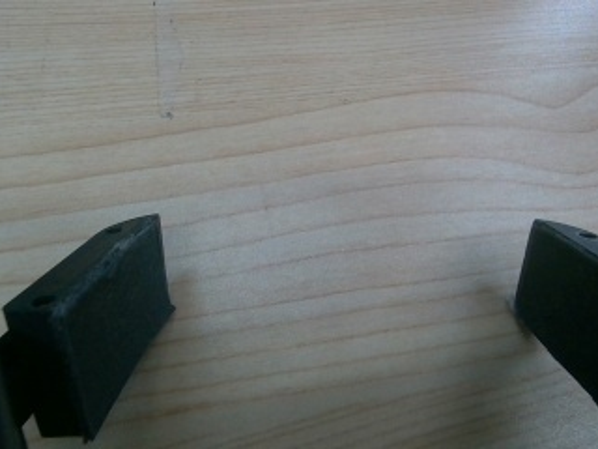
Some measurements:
The range from the camera to the surface at (172, 268) is 10.9 centimeters.
The surface at (298, 214) sits 11.5 centimeters from the camera.
Checking the surface at (548, 309) against the surface at (251, 47), the farther from the camera turns out to be the surface at (251, 47).
The real-world distance between the surface at (55, 214) and the surface at (548, 309) is approximately 12.7 centimeters.
The Euclidean distance from the surface at (144, 96) to the surface at (260, 118) measures 4.0 centimeters.
Measured from the camera, the surface at (260, 118) is 13.0 centimeters away.
From where the picture was taken, the surface at (55, 214) is about 11.6 centimeters away.
